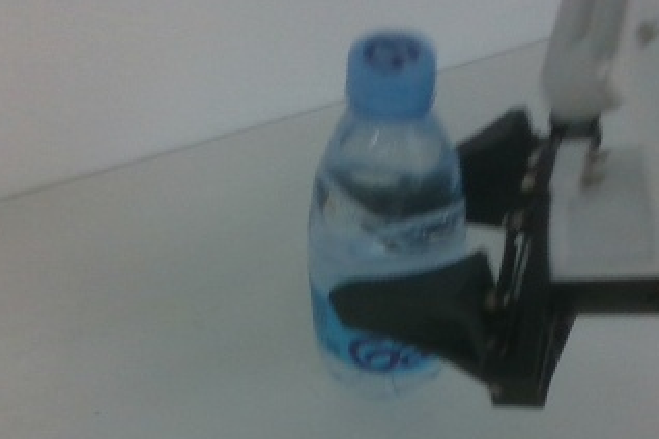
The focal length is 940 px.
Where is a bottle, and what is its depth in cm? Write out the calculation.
Position in the image: (388, 195)
Opposite edges: (311, 214), (463, 214)
Span in pixels = 463 - 311 = 152 px
Physical span ≈ 6.0 cm
Depth = focal length × physical span / span in pixels = 940 × 6.0 / 152 = 37.1 cm
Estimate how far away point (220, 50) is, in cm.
57.6
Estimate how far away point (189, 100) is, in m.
0.592
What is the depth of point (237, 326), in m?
0.507
